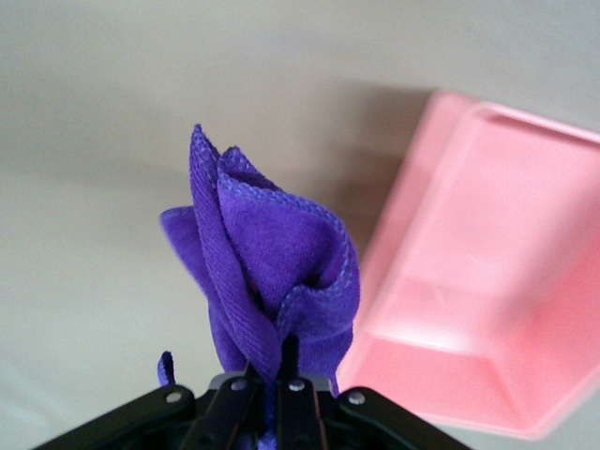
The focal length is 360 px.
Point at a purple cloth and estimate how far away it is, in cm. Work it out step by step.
Pixel: (269, 257)
Endpoints: (165, 230), (357, 303)
Size in pixels = sqrt((357 - 165)^2 + (303 - 230)^2) = 205 px
Actual size: about 10.9 cm
Depth = focal length * actual size / size in pixels = 360 * 10.9 / 205 = 19.1 cm
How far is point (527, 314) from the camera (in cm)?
44.7
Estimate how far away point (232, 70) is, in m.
0.308
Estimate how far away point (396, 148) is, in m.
0.344
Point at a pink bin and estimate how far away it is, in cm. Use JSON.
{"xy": [478, 323], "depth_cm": 45.6}
